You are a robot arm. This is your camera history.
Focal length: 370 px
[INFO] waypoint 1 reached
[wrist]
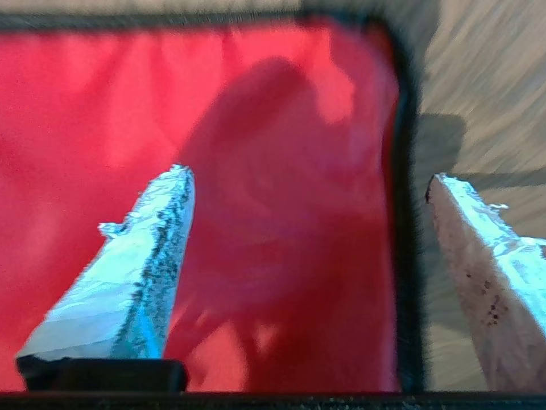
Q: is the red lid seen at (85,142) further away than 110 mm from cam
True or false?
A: true
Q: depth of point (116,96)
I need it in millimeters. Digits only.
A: 215
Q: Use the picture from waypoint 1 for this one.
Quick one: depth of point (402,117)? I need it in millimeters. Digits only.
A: 206
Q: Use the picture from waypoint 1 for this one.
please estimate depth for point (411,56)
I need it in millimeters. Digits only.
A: 187
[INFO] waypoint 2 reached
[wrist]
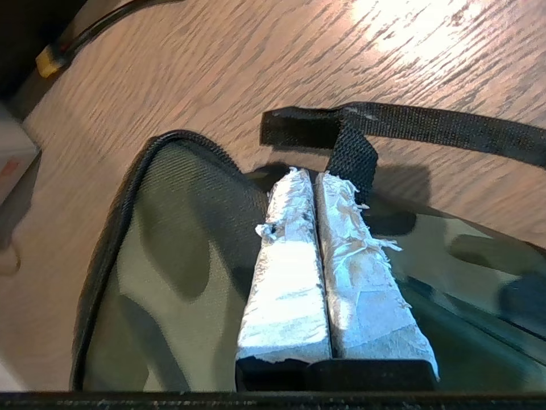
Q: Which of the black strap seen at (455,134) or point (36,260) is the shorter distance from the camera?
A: black strap seen at (455,134)
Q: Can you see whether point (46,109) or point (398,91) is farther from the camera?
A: point (46,109)
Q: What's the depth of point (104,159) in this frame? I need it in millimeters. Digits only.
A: 385
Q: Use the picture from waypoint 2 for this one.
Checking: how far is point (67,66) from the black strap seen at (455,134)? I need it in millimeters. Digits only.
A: 355
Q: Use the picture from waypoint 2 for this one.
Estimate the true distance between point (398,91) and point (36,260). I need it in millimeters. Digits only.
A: 450
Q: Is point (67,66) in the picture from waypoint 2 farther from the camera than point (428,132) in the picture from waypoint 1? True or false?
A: true
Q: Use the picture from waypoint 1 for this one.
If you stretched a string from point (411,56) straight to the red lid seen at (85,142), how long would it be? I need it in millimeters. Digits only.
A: 193
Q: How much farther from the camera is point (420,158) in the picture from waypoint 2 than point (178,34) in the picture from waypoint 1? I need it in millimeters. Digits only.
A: 91
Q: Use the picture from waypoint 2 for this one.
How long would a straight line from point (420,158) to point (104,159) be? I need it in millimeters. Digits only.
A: 305
